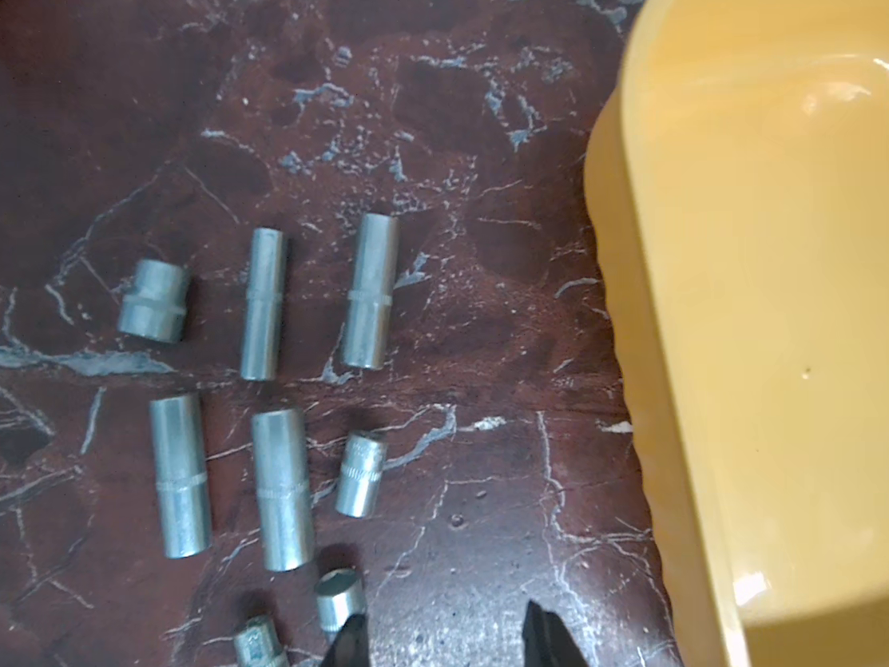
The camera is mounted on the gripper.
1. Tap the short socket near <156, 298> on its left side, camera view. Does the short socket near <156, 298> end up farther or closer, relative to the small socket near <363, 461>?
closer
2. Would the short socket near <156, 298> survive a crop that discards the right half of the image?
yes
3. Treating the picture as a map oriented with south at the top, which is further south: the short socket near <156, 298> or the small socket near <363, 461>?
the short socket
